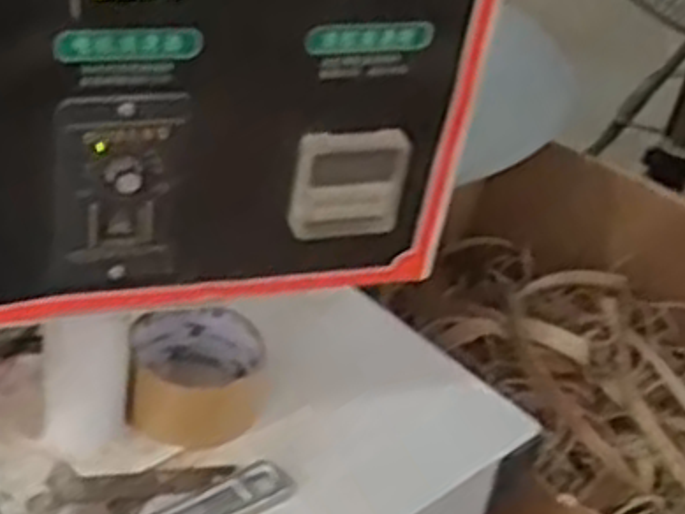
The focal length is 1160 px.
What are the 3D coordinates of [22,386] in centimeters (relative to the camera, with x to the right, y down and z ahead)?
(-19.2, 7.8, 68.2)

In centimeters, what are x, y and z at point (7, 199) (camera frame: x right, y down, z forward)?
(-14.7, -2.5, 49.9)

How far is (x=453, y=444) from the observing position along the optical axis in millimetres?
709

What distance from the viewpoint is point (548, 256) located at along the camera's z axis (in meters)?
1.197

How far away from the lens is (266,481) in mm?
656

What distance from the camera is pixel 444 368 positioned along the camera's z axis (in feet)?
2.464

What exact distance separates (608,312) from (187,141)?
68.3 centimetres

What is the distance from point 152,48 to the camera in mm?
479

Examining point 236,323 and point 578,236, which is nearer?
point 236,323

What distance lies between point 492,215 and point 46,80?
781mm

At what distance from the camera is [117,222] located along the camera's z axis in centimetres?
52.7

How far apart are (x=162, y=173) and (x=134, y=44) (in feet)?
0.215

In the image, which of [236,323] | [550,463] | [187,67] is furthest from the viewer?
[550,463]

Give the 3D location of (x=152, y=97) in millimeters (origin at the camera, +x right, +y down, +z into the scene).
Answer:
(-82, -69, 494)

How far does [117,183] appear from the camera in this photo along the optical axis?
0.506 meters

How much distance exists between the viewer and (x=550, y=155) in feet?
3.698

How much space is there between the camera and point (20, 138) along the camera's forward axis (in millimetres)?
485

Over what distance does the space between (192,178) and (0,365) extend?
0.796 feet

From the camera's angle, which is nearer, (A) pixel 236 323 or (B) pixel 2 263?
(B) pixel 2 263

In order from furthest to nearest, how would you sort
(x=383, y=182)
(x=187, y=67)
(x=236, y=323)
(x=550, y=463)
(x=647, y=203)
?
(x=647, y=203) → (x=550, y=463) → (x=236, y=323) → (x=383, y=182) → (x=187, y=67)

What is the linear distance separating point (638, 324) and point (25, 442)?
65.3cm

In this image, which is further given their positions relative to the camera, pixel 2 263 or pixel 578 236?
pixel 578 236

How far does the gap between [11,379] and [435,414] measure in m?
0.261
